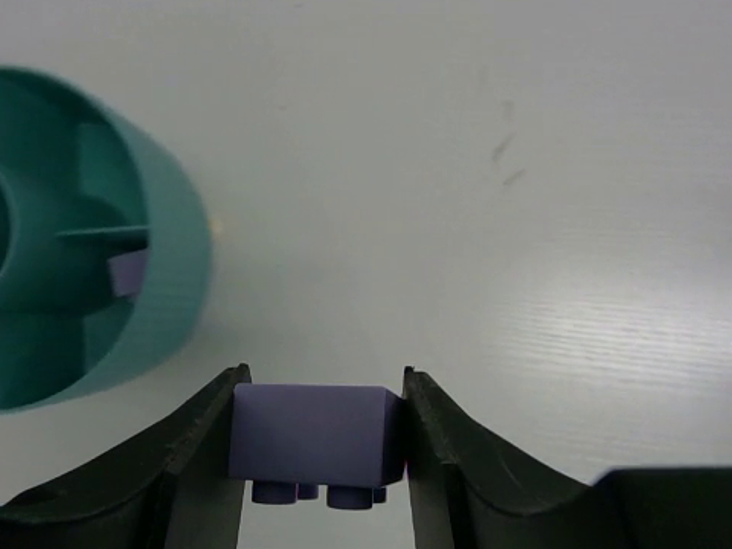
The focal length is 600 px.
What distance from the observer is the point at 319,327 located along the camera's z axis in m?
0.33

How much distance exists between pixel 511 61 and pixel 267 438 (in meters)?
0.27

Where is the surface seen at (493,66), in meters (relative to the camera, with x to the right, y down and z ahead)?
(0.068, -0.111, 0.326)

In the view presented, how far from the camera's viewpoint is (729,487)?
0.03 meters

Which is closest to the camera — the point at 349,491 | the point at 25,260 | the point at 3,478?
the point at 349,491

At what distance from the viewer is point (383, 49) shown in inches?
13.13

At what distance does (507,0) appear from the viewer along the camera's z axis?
0.33 metres

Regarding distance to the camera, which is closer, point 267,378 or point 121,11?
point 267,378

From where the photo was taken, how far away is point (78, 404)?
337mm

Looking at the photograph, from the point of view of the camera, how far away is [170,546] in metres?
0.07

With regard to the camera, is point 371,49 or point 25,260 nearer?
point 25,260

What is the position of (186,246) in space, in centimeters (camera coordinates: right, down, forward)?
(-8.4, -1.3, 27.8)

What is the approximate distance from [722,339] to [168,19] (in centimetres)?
34.8

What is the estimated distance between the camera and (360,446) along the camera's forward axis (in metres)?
0.11

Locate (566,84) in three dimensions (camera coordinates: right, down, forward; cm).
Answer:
(10.5, -9.9, 32.1)

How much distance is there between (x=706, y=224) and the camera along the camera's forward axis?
1.006ft

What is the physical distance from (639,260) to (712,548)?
12.00 inches

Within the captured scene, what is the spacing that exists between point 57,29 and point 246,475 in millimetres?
346

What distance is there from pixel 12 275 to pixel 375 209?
0.18 metres

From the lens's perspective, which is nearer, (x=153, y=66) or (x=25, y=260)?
(x=25, y=260)

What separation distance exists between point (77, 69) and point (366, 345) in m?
0.24

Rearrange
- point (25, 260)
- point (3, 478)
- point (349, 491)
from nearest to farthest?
point (349, 491) < point (25, 260) < point (3, 478)

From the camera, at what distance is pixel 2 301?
23.2cm
